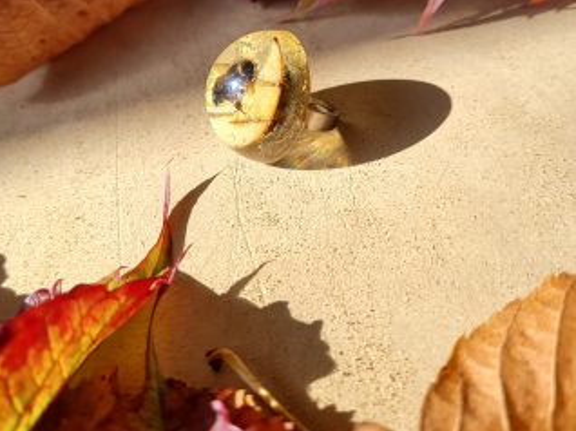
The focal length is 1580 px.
How wide is the ring at pixel (265,96), for grasping purposes in cm?

2.6

I'd like the distance from the camera to the ring at pixel (265,96). (in cm)

32.3

